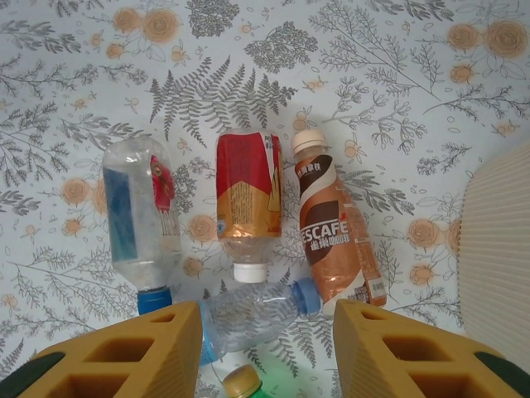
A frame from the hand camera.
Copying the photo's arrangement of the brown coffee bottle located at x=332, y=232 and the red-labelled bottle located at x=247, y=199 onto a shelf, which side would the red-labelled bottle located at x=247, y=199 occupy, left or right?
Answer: Left
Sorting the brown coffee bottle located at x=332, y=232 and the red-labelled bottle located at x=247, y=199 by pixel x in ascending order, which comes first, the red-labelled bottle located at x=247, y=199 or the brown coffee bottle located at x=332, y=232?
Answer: The red-labelled bottle
